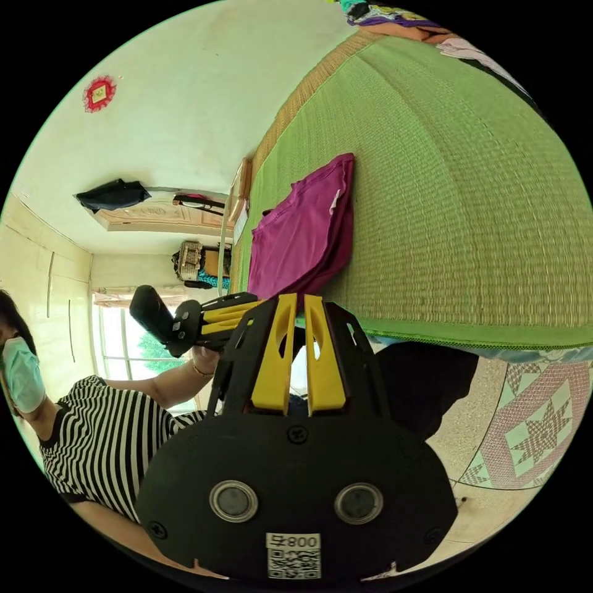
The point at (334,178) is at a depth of 27.7 centimeters.
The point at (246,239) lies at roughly 90.4 centimeters from the camera.
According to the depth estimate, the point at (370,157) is 21.8 centimeters from the camera.
